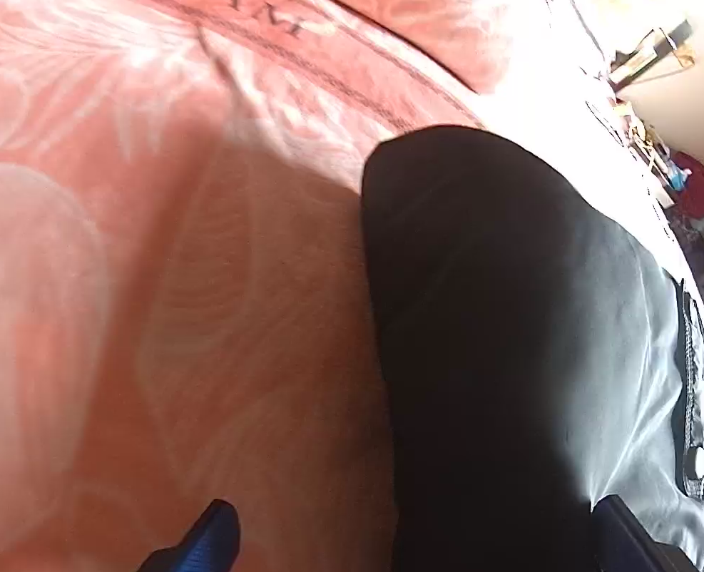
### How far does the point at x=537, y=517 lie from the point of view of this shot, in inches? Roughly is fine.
In camera coordinates, the point at x=537, y=517 has a depth of 4 inches.

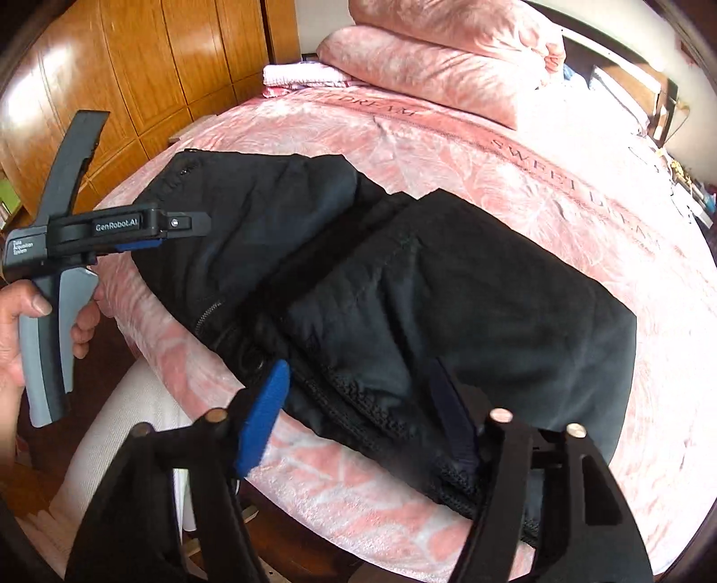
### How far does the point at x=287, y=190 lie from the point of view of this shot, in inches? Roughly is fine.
In camera coordinates, the point at x=287, y=190 has a depth of 11 inches.

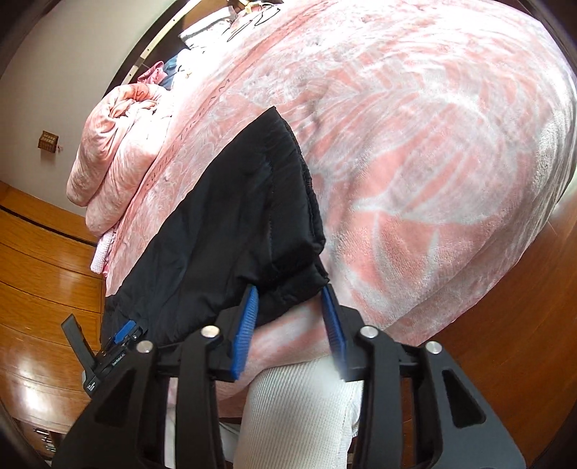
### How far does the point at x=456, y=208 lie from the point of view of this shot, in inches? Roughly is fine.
In camera coordinates, the point at x=456, y=208 has a depth of 4 inches.

